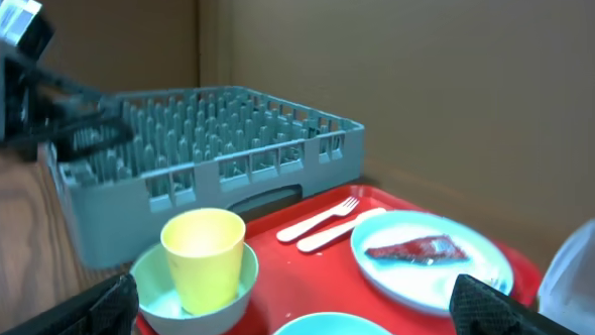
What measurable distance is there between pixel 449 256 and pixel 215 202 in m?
0.308

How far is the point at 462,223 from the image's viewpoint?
1.644ft

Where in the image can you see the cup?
[206,253]

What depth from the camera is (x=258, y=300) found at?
13.28 inches

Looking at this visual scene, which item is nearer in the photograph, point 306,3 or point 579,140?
point 579,140

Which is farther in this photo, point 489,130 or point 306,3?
point 306,3

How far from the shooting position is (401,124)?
0.670 m

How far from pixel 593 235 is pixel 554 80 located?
0.267 m

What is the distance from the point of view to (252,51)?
0.970m

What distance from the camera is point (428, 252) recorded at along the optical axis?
40.4 cm

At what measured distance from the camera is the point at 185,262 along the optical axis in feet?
0.874

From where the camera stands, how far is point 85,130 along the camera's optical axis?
32.6 cm

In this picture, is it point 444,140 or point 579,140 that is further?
point 444,140

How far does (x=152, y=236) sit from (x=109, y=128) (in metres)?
0.139

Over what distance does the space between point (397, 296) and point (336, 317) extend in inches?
3.95

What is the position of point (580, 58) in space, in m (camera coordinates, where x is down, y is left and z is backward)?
(-0.151, -0.389, -0.450)

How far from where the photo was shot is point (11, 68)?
24.7 cm

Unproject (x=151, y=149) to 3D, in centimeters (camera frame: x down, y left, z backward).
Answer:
(-3.2, 26.2, -58.5)
